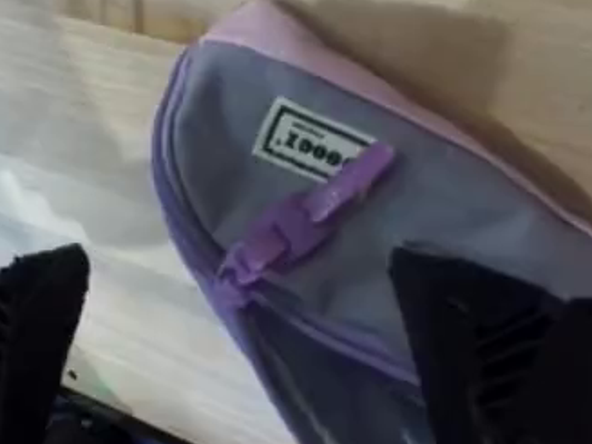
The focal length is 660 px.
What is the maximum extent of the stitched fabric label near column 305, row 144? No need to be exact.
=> Approximately 1 in.
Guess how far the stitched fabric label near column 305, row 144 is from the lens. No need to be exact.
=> Approximately 8 in.
